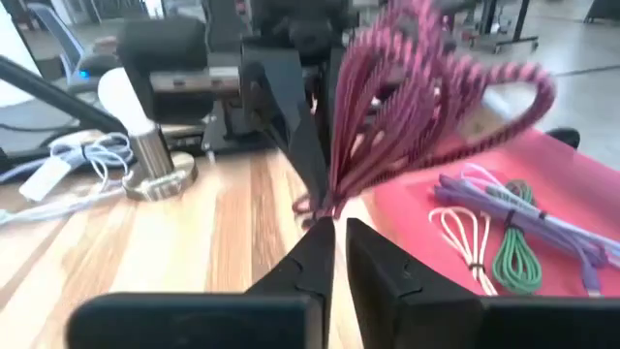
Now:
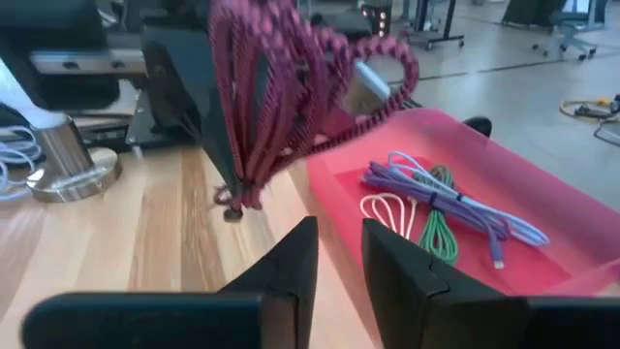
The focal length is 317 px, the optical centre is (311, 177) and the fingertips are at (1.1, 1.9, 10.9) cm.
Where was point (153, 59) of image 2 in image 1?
[250, 77]
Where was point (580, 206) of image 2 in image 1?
out of view
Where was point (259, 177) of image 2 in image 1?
[352, 191]
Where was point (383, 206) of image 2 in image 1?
[453, 220]
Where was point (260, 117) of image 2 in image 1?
[374, 136]
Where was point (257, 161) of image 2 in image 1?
[358, 176]
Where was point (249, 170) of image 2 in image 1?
[344, 184]
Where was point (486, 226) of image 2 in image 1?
[577, 249]
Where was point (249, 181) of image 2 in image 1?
[340, 194]
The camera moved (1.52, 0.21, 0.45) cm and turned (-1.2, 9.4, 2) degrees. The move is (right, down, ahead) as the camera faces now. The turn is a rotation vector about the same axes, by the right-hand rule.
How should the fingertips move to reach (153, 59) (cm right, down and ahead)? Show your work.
Same point in image 1: (250, 77)
Lens distortion: small
Corrected for the turn = (250, 77) rotated by (1.2, -9.4, -2) degrees = (189, 68)
Shift in x = 189 − 153 = 36 px
Pixels from centre = 189 − 311 = -122 px
Depth = (focal length × move right − pixels from centre × move ahead) ÷ shift = (317 × 1.52 − (-122) × 0.45) ÷ 36 = (481.84 − (-54.9)) ÷ 36 = 536.74 ÷ 36 = 14.9 cm
Right of the camera = (x − centre x) × depth ÷ focal length = (153 − 311) × 14.9 ÷ 317 = -7.4 cm
Down from the camera = (y − centre y) × depth ÷ focal length = (59 − 177) × 14.9 ÷ 317 = -5.5 cm
From the fingertips = (right, down, depth) − fingertips = (-7.4, -5.5, 14.9) − (1.1, 1.9, 10.9) = (-8.5, -7.4, 4.0) cm
Between the fingers? no
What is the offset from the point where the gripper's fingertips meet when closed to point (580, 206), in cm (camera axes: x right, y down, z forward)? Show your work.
Same point in image 1: out of view, so can't triangulate
Estimated depth ≈ 26.1 cm
Right of the camera ≈ 22.4 cm
Down from the camera ≈ 2.4 cm
From the fingertips = (right, down, depth) − fingertips = (22.4, 2.4, 26.1) − (1.1, 1.9, 10.9) = (21.3, 0.5, 15.2) cm
Between the fingers? no
